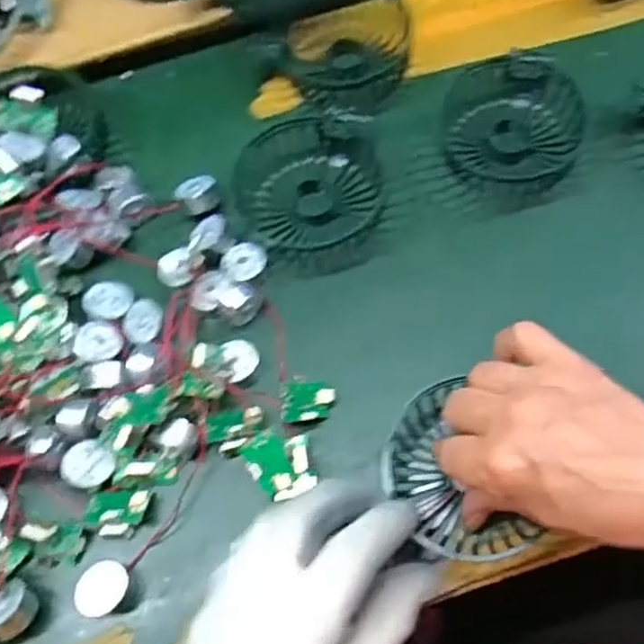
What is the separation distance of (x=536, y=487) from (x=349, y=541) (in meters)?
0.078

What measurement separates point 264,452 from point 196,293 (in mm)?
101

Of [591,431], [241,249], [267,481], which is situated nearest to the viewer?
[591,431]

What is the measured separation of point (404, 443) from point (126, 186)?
22.7cm

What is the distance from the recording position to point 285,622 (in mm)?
270

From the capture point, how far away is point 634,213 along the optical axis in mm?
439

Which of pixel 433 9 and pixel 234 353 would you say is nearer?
pixel 234 353

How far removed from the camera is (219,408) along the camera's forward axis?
38.1 centimetres

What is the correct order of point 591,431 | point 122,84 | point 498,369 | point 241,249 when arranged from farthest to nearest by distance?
point 122,84 → point 241,249 → point 498,369 → point 591,431

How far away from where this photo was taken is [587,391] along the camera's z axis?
0.907 ft

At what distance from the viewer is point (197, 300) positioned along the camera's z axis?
401 millimetres

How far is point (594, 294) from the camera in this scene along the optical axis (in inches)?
18.22

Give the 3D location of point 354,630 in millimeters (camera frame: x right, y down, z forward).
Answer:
(14, 122, 274)

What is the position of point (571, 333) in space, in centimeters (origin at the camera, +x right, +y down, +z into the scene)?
(17.8, 0.8, 47.6)

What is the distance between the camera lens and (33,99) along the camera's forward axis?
44.7cm

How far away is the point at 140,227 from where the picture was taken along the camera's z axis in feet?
1.455

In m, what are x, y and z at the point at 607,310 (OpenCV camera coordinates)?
(0.197, -0.008, 0.458)

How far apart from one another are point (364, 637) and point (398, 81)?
335 mm

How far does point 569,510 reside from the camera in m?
0.261

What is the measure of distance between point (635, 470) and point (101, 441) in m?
0.264

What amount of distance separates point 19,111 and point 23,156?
0.029 metres

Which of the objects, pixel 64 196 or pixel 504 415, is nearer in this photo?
pixel 504 415

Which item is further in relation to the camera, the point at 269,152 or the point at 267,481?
the point at 269,152
